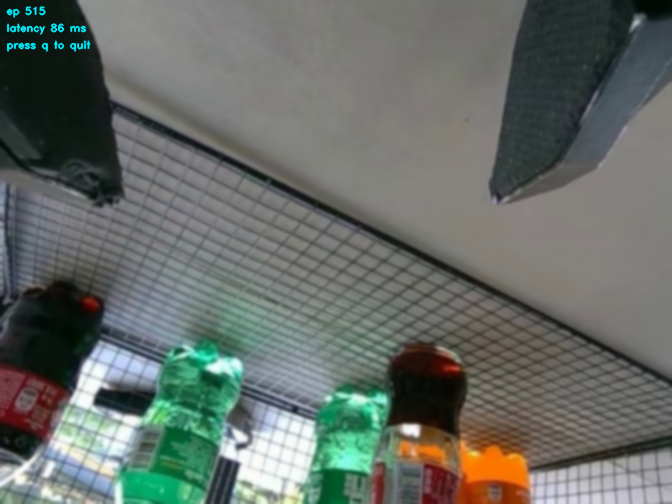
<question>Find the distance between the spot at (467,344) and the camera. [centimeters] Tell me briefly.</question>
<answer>The spot at (467,344) is at a depth of 33.6 centimetres.</answer>
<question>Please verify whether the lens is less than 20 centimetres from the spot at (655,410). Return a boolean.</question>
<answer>false</answer>
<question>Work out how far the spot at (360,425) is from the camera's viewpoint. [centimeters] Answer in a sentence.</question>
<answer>The distance from the camera to the spot at (360,425) is 39.4 centimetres.</answer>
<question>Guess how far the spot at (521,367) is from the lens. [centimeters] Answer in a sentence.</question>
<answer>The camera sees the spot at (521,367) at a depth of 34.5 centimetres.</answer>
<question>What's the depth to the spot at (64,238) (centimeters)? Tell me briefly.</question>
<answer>The spot at (64,238) is at a depth of 32.6 centimetres.</answer>
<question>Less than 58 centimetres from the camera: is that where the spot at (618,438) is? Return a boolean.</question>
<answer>true</answer>
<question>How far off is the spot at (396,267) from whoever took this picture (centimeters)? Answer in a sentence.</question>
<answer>As far as I can tell, the spot at (396,267) is 28.3 centimetres from the camera.</answer>
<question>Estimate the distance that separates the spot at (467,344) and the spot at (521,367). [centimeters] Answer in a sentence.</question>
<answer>The segment joining the spot at (467,344) and the spot at (521,367) has a length of 4.3 centimetres.</answer>
